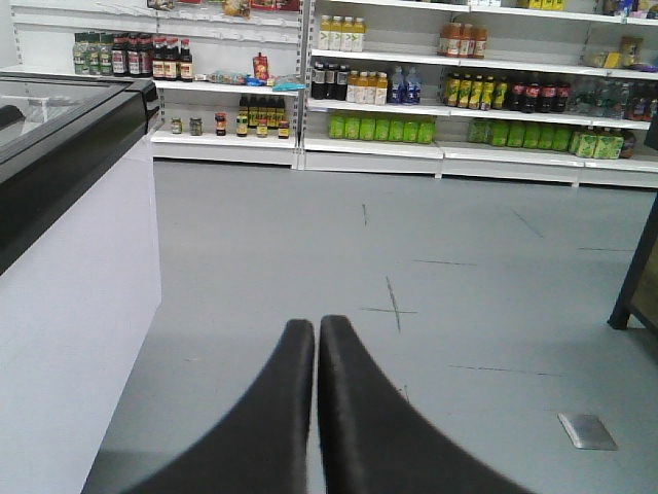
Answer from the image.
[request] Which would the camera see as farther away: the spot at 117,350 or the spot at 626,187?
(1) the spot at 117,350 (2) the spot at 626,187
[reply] (2)
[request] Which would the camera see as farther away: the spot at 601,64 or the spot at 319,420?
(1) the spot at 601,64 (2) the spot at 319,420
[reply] (1)
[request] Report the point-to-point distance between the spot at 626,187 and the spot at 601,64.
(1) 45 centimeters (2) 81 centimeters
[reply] (2)
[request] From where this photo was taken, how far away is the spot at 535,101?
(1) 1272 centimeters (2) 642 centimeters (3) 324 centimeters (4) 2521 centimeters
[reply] (3)
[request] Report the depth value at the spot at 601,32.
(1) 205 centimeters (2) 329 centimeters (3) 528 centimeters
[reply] (2)
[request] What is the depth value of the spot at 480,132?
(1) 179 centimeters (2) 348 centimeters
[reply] (2)
